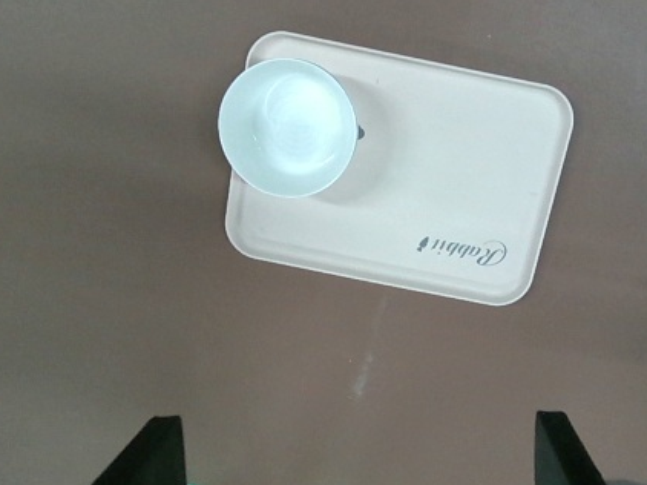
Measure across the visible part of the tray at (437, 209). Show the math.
Physical size ≈ 22.1 cm
Edges: (371, 282), (416, 59)
Size in pixels = √((416 − 371)² + (282 − 59)²) = 227 px
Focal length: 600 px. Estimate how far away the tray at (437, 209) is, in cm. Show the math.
Depth = focal length × physical size / size in pixels = 600 × 22.1 / 227 = 58.4 cm
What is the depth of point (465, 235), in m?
0.58
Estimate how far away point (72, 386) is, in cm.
63.8
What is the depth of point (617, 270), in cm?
58.9
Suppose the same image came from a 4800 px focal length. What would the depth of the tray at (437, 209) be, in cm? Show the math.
Depth = focal length × physical size / size in pixels = 4800 × 22.1 / 227 = 467.3 cm
